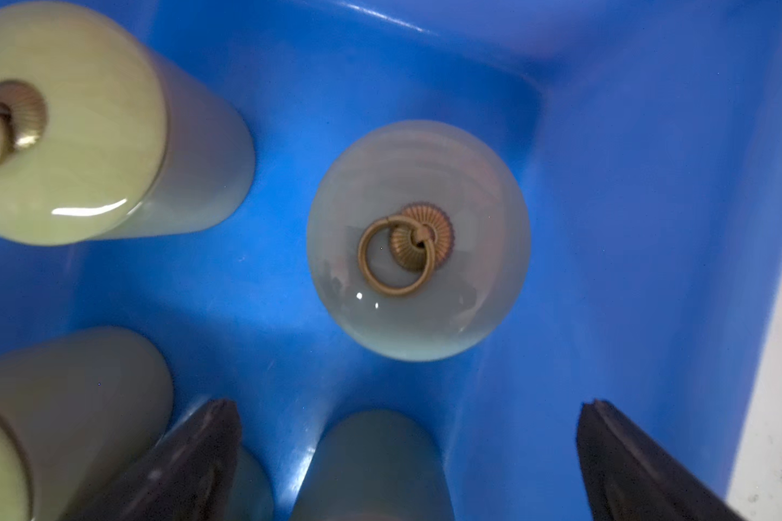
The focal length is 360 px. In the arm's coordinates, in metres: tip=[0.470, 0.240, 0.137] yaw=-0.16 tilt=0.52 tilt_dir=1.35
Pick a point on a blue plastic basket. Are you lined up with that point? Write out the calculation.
Blue plastic basket: at (622, 31)
Spot straight below the gripper: (411, 317)
Offset right in the image ≈ 0.091 m
Offset up in the image ≈ 0.131 m
Image right, in the arm's axes = (cos(yaw), sin(yaw)) = (cos(-0.16), sin(-0.16)) = (0.987, -0.159)
Image up, in the arm's axes = (-sin(yaw), cos(yaw)) = (0.159, 0.987)
Move = offset right × image right + offset up × image up = 0.091 × (0.987, -0.159) + 0.131 × (0.159, 0.987) = (0.111, 0.115) m
Goal = tip + move = (0.470, 0.240) + (0.111, 0.115) = (0.581, 0.355) m
Distance to move = √(0.111² + 0.115²) = 0.160 m
Lined up (within 0.02 m)? 0.160 ≥ 0.02, so no
